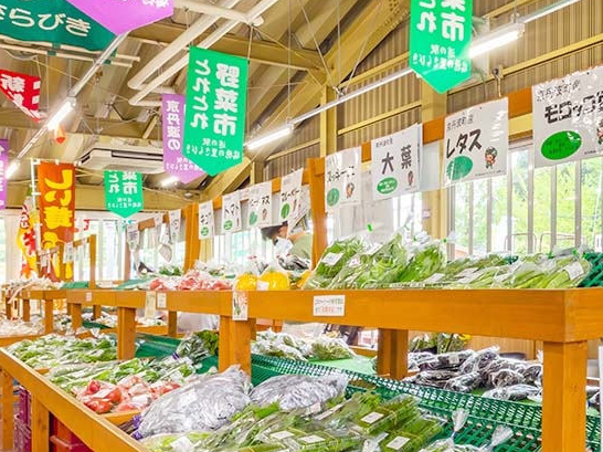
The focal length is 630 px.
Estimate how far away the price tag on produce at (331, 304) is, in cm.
178.5
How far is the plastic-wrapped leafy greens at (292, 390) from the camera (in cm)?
253.1
